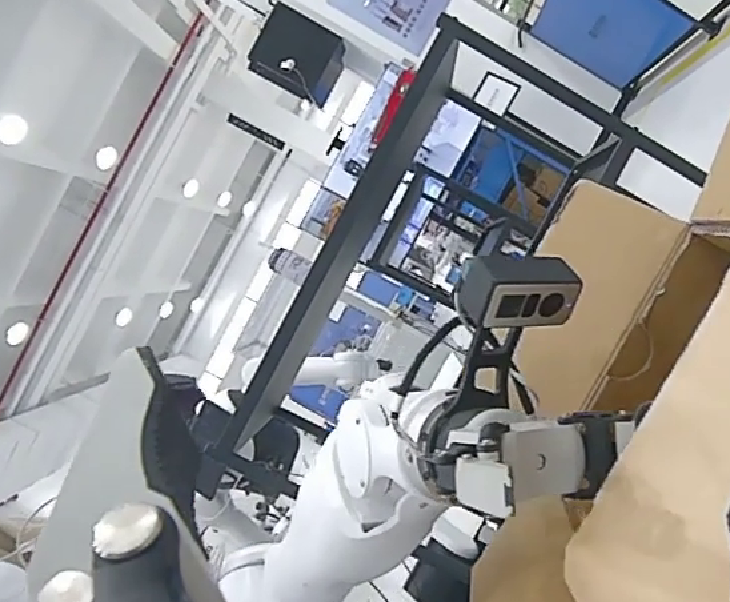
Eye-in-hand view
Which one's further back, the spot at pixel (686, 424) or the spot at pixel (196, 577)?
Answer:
The spot at pixel (686, 424)
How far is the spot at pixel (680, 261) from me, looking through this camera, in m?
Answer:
0.478 meters
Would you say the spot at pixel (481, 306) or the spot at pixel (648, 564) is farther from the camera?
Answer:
The spot at pixel (481, 306)
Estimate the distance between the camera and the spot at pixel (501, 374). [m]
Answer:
0.401 meters
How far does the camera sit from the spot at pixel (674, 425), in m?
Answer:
0.312 meters
